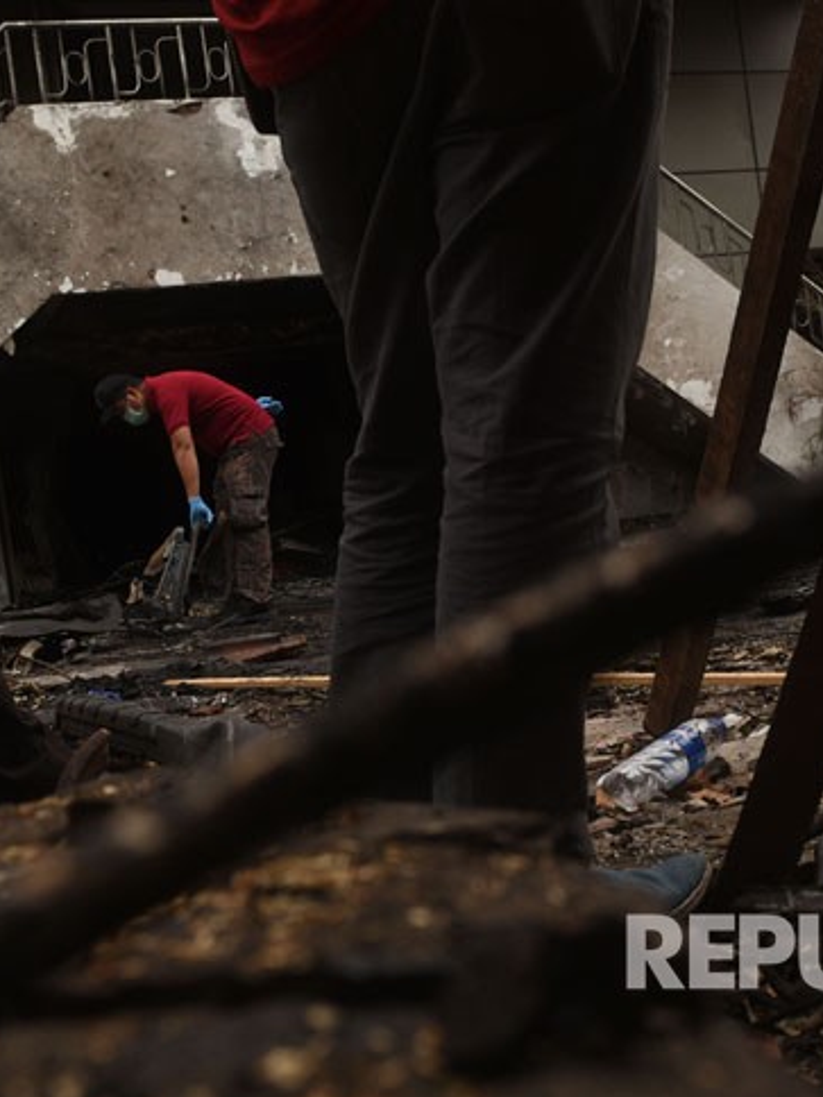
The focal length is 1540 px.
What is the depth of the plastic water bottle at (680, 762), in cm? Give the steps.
Edge pixels: (603, 805), (740, 714)
True span ≈ 26.9 cm
Span in the image = √((740 − 603)² + (805 − 714)²) = 164 px
Distance = focal length × true span / span in the image = 1540 × 26.9 / 164 = 252.6 cm
